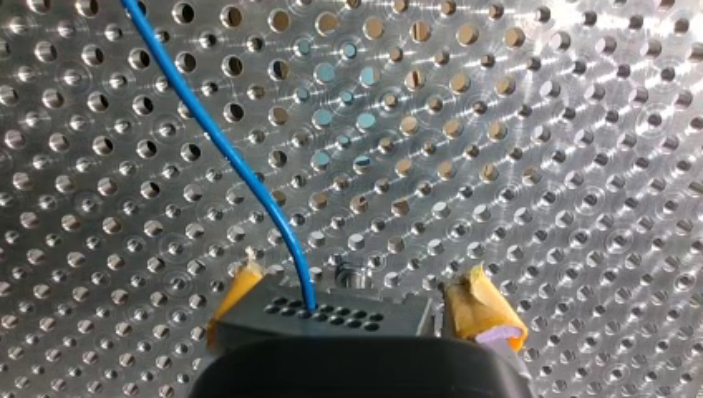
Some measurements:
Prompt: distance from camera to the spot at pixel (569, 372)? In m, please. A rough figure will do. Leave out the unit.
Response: 0.28

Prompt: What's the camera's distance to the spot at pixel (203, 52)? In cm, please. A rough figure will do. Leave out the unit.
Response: 22

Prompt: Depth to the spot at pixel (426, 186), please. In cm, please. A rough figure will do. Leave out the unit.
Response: 24

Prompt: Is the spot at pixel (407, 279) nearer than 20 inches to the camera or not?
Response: Yes

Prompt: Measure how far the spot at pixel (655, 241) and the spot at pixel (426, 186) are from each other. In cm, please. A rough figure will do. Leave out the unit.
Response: 12

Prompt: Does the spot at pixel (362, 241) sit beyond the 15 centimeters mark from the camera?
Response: Yes

